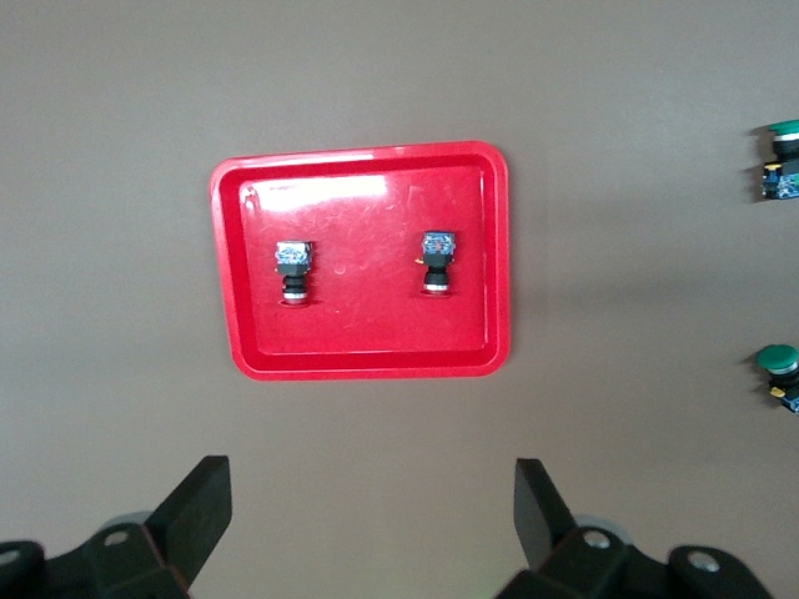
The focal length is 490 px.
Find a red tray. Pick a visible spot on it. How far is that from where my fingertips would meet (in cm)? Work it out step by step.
Where the fingertips would meet: pixel (373, 487), depth ≈ 16.4 cm
Red tray: pixel (365, 205), depth ≈ 56.2 cm
Ahead = object depth − fingertip depth = 56.2 − 16.4 = 39.8 cm
Right of the fingertips ≈ -3.4 cm
Down from the fingertips ≈ -17.8 cm
Total distance = √(ahead² + right² + down²) = √(39.8² + (-3.4)² + (-17.8)²) = 43.7 cm
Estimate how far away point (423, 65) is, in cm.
52.4
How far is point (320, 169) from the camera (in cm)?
54.3
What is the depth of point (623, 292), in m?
0.56
